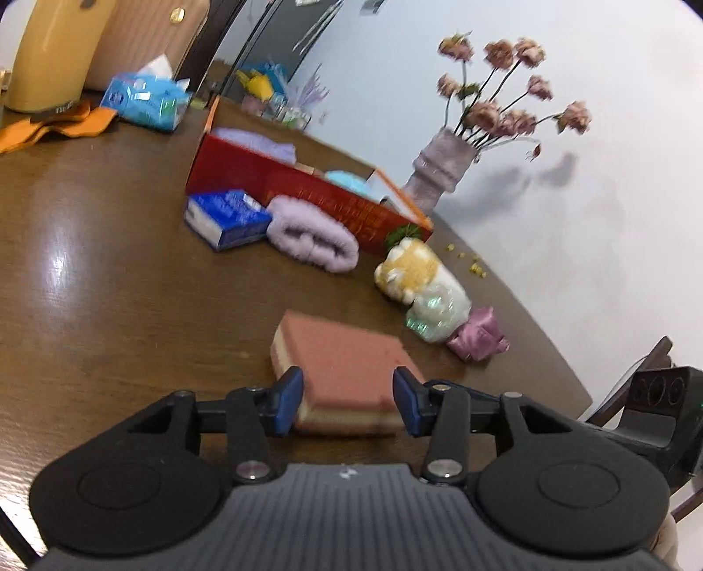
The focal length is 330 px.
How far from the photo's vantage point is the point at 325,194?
35.0 cm

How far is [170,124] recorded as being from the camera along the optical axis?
0.368 m

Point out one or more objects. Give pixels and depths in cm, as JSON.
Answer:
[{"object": "brown table", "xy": [110, 281], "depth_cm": 17.0}]

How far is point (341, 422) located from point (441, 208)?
39.14 inches

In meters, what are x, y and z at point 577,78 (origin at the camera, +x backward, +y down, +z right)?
(-0.648, -0.649, 0.683)

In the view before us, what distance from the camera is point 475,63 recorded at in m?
0.975

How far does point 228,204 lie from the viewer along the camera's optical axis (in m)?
0.275

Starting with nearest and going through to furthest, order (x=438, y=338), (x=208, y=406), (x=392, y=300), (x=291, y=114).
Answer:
(x=208, y=406)
(x=438, y=338)
(x=392, y=300)
(x=291, y=114)

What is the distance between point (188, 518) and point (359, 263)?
360 mm

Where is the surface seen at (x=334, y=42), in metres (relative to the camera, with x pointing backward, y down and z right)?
(-2.009, -1.952, -0.133)

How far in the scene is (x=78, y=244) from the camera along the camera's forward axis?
0.171 m

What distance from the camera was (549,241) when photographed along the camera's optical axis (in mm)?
733

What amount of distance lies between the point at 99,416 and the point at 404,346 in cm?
25.9

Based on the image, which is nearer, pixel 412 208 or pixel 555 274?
pixel 412 208

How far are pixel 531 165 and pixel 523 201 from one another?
11.6cm

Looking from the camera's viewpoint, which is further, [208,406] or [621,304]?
[621,304]

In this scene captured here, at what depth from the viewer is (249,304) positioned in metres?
0.234

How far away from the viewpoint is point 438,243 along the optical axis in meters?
0.713
